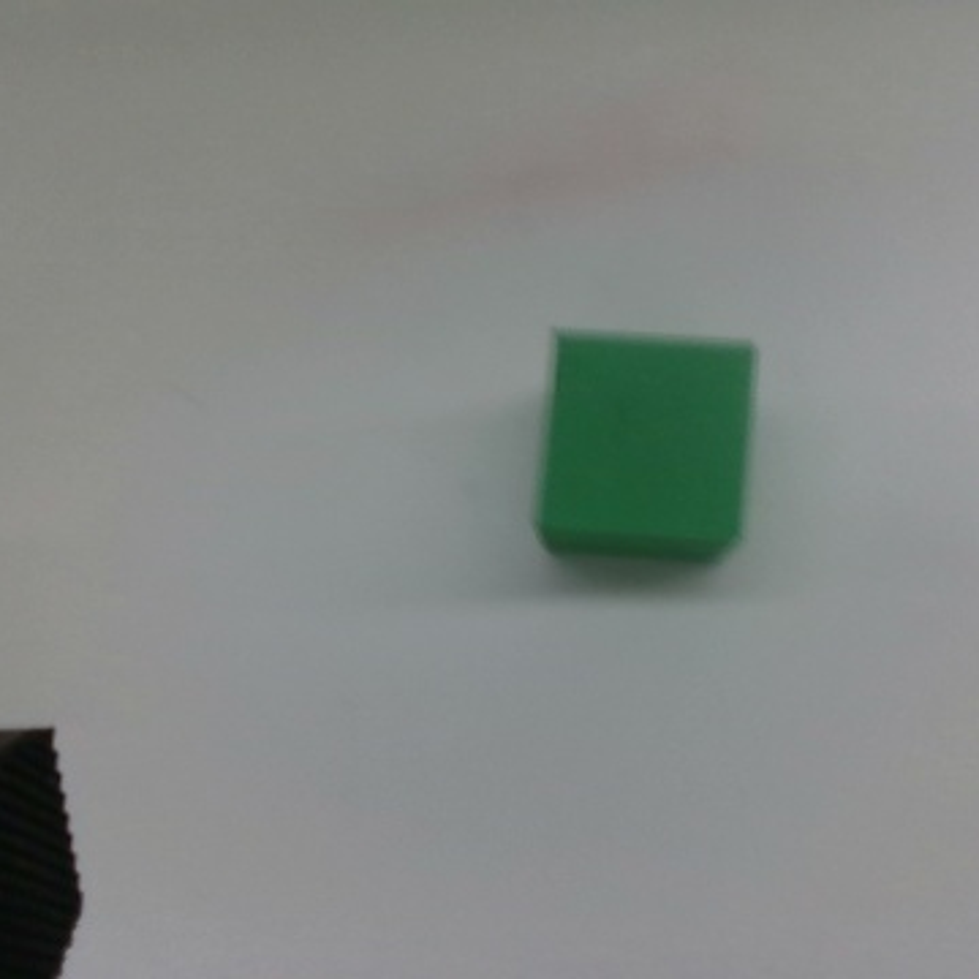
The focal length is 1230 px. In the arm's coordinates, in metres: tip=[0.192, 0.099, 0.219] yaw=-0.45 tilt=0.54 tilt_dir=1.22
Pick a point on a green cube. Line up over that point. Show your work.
Green cube: at (648, 441)
Spot straight below the gripper: (606, 752)
Gap right in the image ≈ 0.011 m
Gap up in the image ≈ 0.074 m
Image right, in the arm's axes = (cos(yaw), sin(yaw)) = (cos(-0.45), sin(-0.45)) = (0.900, -0.435)
Image up, in the arm's axes = (-sin(yaw), cos(yaw)) = (0.435, 0.900)
Move = gap right × image right + gap up × image up = 0.011 × (0.900, -0.435) + 0.074 × (0.435, 0.900) = (0.042, 0.062) m
Goal = tip + move = (0.192, 0.099) + (0.042, 0.062) = (0.234, 0.161) m
Distance to move = √(0.042² + 0.062²) = 0.075 m
Lined up already (within 0.02 m)? 0.075 ≥ 0.02, so no
